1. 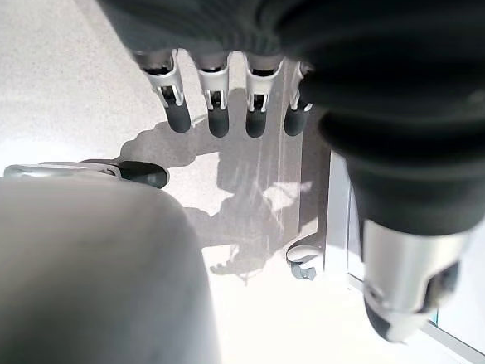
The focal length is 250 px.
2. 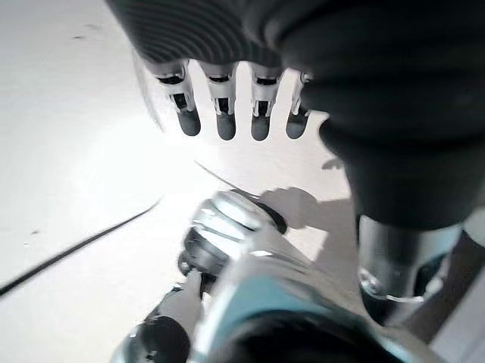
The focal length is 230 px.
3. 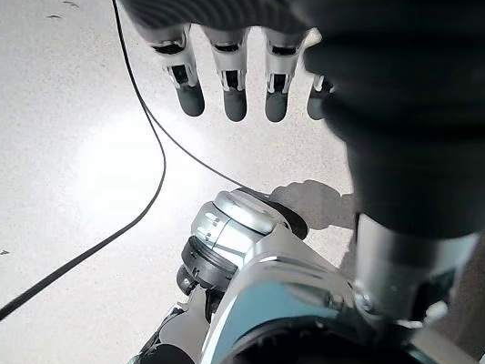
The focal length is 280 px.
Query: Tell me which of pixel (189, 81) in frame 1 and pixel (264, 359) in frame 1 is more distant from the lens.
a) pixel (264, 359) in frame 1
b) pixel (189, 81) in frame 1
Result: a
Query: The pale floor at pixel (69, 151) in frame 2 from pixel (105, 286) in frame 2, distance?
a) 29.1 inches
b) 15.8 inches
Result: b
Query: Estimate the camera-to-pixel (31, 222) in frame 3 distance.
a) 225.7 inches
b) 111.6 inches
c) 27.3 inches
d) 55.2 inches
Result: c
